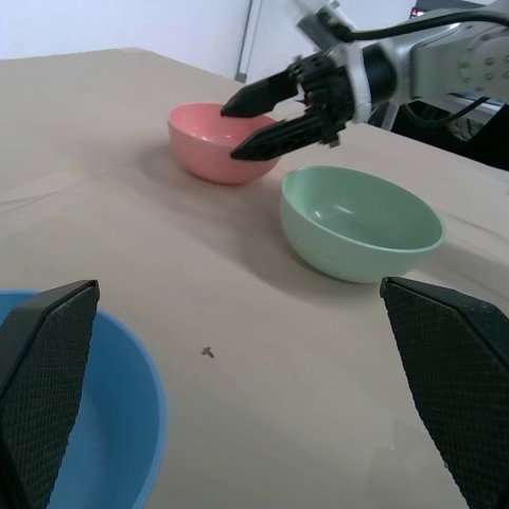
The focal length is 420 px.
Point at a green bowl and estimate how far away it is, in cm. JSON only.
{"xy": [356, 227], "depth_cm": 37.4}
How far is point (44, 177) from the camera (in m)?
0.400
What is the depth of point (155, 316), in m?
0.265
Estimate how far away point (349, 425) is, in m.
0.218
